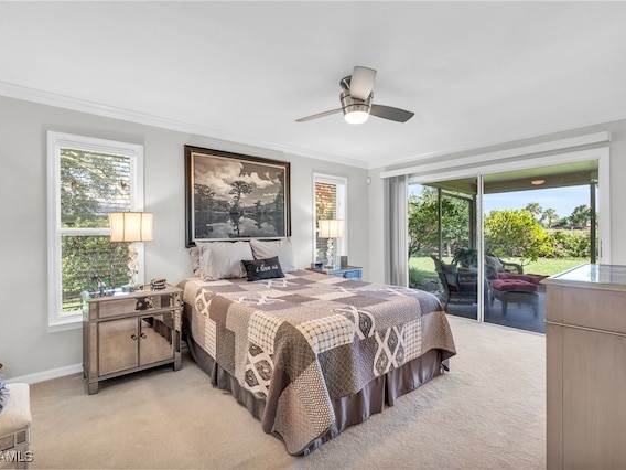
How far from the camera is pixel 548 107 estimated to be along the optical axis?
3.22 meters

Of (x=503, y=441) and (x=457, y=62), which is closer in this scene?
(x=503, y=441)

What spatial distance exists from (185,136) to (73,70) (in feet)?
4.24

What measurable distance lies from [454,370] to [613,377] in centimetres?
166

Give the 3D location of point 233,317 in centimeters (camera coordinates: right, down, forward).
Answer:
(-61, 62, 238)

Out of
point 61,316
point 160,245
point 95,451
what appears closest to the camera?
point 95,451

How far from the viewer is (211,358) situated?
2.78m

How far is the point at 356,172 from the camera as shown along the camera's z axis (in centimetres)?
562

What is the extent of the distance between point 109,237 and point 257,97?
2.01 m

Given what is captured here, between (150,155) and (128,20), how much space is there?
5.59ft

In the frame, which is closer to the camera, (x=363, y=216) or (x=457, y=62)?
(x=457, y=62)

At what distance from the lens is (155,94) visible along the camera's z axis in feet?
9.32

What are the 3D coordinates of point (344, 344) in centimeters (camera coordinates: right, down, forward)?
(20, 70, 202)

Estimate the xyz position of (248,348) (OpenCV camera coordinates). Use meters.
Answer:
(-0.45, 0.78, 2.18)

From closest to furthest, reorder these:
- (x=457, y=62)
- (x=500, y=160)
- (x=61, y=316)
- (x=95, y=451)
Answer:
(x=95, y=451)
(x=457, y=62)
(x=61, y=316)
(x=500, y=160)

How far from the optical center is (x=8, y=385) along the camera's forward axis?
158 centimetres

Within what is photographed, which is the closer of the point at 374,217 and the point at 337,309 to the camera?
the point at 337,309

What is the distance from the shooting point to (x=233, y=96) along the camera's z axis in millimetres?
2916

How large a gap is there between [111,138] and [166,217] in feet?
3.08

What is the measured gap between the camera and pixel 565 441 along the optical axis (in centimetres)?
155

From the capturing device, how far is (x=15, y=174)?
8.73 ft

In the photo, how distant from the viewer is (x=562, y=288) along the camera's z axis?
1553 millimetres

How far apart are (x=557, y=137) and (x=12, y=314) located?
5.86 m
